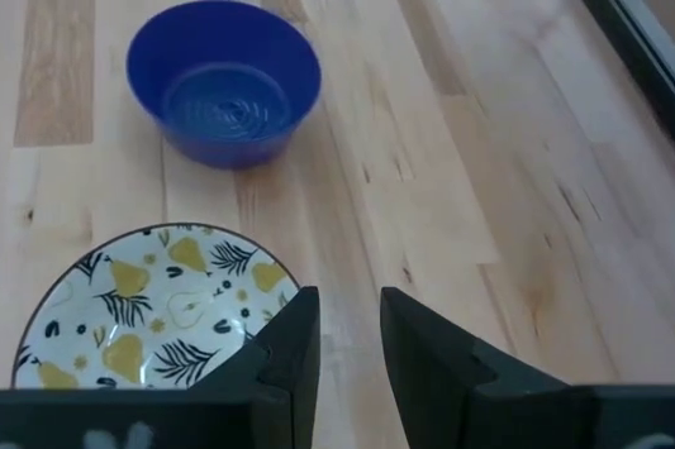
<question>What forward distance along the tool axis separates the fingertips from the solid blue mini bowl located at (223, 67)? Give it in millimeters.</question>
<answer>Roughly 235 mm ahead of the tips.</answer>
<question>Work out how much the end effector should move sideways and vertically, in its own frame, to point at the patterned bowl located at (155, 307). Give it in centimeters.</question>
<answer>Move the gripper 9.2 cm left and 5.8 cm down.</answer>
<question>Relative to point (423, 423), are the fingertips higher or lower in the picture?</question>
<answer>In the picture, the fingertips appear higher than point (423, 423).</answer>
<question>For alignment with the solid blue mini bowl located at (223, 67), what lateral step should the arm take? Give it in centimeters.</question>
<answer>Something like 7.6 cm left.</answer>
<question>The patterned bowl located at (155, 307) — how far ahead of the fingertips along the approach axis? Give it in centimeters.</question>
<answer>Approximately 9.0 cm.</answer>
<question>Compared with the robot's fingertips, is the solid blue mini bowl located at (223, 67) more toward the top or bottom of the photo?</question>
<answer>The solid blue mini bowl located at (223, 67) is closer to the top edge than the robot's fingertips.</answer>
